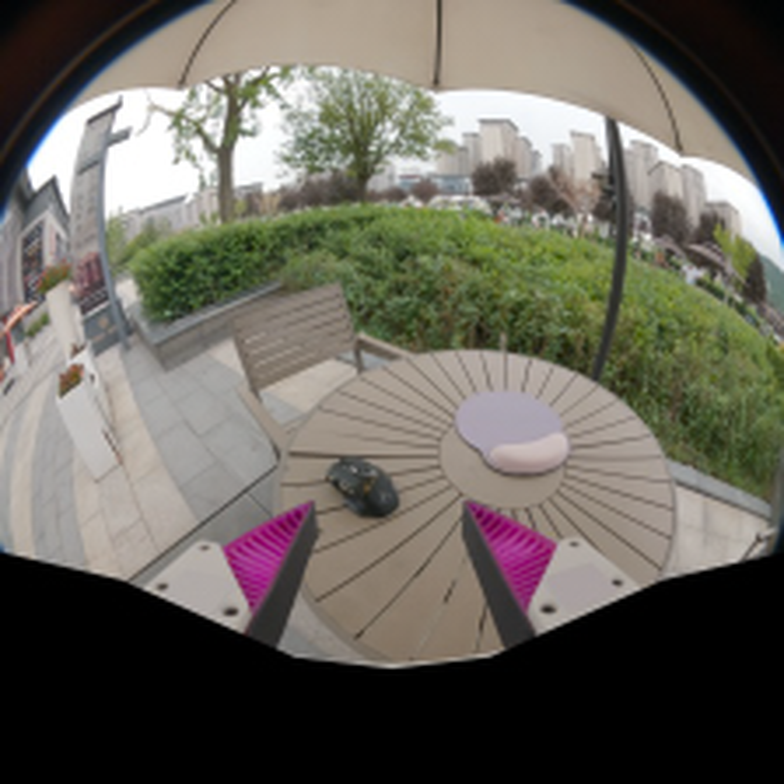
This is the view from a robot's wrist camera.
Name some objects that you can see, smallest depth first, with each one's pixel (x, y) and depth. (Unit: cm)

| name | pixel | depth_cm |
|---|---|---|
| purple mouse pad | [488, 421] | 60.4 |
| wooden chair | [292, 334] | 110.6 |

